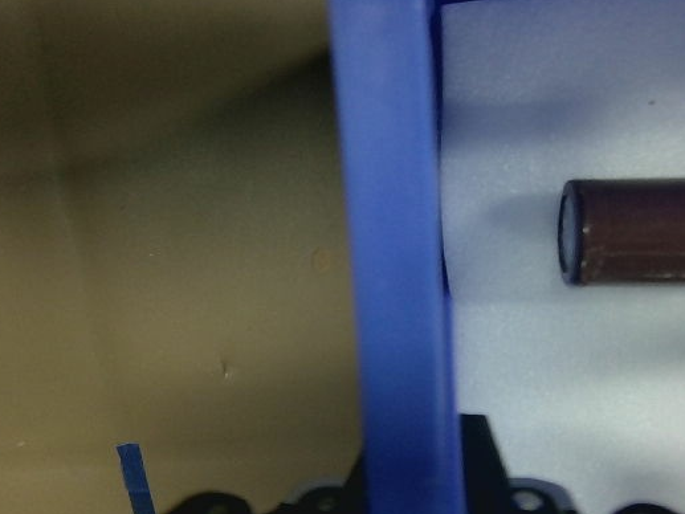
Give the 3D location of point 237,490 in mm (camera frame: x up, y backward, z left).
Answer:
(-94, -248, 42)

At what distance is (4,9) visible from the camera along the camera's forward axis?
21.8 centimetres

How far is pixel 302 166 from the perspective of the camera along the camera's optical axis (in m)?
0.215

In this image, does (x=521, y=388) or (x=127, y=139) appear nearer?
(x=521, y=388)

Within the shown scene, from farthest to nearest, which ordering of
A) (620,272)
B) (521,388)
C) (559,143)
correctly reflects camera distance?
(521,388) > (559,143) > (620,272)

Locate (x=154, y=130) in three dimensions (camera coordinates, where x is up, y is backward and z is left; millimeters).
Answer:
(45, -220, 67)

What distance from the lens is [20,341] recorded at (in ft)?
0.810

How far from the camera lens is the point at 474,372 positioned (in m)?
0.197

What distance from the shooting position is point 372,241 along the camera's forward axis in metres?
0.077

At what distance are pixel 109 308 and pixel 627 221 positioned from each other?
184mm

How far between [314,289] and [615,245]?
108mm

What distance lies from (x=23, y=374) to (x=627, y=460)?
8.97 inches

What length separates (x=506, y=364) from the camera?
0.639 ft

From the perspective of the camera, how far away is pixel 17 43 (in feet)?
0.723

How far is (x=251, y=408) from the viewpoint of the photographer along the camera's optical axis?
0.784ft

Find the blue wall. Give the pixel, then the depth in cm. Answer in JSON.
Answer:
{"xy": [388, 204], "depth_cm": 7.5}

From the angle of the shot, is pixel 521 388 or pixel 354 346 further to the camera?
pixel 354 346

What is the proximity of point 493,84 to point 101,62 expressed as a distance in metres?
0.136
